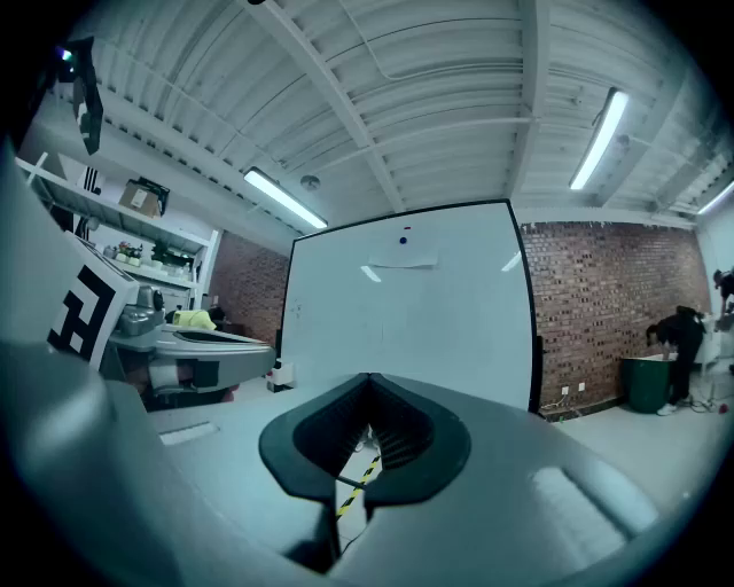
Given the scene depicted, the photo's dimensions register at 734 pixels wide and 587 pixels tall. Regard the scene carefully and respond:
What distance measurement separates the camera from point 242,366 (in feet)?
0.359

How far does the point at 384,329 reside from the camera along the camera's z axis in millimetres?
688

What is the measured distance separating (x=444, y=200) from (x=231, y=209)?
3.153m

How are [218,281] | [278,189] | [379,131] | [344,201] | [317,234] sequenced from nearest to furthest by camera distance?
[317,234] < [379,131] < [278,189] < [344,201] < [218,281]

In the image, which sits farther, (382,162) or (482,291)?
(382,162)

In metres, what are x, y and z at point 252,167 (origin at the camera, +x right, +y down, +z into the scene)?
(-1.071, -1.134, 1.242)

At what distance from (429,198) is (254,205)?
2.731 m

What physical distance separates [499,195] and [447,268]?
2.317 m

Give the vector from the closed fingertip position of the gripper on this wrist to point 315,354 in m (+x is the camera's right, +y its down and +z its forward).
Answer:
(-0.245, 0.270, 0.691)

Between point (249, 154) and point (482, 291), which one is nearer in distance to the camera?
point (482, 291)

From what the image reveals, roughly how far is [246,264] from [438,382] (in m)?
5.453

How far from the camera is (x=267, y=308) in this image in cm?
368.5

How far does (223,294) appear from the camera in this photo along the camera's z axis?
4650mm

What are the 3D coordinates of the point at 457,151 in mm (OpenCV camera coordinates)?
(938, -1440, 1409)

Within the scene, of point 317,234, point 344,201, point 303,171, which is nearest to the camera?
point 317,234

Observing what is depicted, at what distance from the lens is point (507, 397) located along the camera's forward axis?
442mm

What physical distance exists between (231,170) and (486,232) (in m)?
2.740

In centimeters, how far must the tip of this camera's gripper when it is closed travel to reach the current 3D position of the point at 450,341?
57.7

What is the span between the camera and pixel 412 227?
0.738 meters

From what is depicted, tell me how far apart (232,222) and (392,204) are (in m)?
2.441

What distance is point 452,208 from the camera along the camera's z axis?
26.71 inches

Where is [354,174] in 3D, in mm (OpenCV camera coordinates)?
(-151, -1373, 1852)

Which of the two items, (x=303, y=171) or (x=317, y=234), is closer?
(x=317, y=234)

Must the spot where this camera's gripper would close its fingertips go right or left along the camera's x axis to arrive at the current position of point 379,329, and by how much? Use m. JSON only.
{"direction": "right", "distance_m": 0.054}

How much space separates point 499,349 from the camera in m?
0.497

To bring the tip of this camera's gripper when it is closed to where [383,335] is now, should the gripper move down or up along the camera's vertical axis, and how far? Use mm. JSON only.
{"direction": "down", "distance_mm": 135}

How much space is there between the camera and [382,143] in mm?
1235
